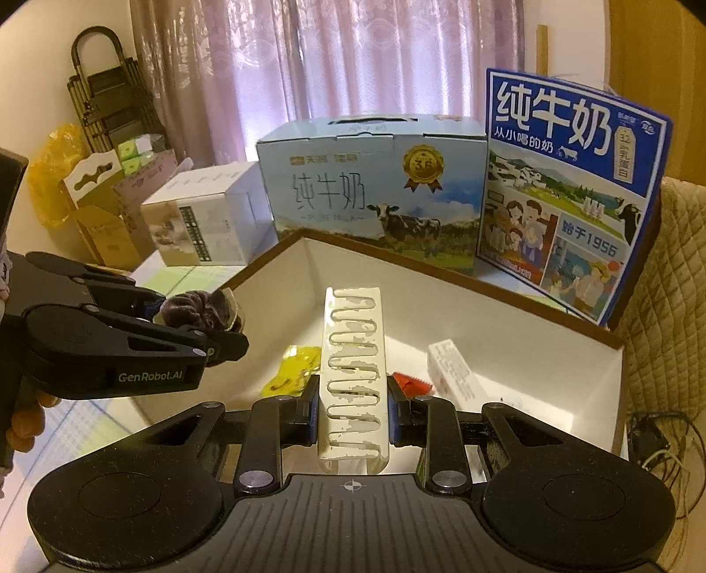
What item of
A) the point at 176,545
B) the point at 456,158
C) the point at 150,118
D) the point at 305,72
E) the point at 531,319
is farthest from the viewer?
the point at 150,118

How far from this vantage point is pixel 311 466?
0.802ft

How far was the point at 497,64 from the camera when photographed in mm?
840

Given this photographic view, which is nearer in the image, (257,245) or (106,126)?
(257,245)

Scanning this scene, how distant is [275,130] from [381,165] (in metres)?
0.164

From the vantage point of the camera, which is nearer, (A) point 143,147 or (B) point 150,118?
(A) point 143,147

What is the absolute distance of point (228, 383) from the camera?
0.333 meters

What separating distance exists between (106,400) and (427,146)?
511 millimetres

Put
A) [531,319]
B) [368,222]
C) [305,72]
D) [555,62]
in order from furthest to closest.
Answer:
[305,72] > [555,62] > [368,222] > [531,319]

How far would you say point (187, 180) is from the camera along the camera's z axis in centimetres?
50.4

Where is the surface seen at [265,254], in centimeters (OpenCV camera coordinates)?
(-8.9, -5.2, 32.4)

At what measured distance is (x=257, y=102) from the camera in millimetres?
1248

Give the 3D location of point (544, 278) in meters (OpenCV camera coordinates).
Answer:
(0.257, -0.037, 0.389)

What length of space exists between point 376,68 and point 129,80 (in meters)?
1.415

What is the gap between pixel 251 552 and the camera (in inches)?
1.51

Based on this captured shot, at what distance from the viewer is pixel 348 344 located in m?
0.131

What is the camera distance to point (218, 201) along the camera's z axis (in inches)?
17.25

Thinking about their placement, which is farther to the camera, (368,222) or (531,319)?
(368,222)

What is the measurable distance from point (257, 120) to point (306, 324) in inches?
52.06

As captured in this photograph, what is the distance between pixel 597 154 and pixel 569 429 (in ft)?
0.940

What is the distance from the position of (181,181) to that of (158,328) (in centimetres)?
48.3

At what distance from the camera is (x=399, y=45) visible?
0.953m

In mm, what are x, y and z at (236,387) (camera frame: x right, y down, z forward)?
(-129, 90, 342)
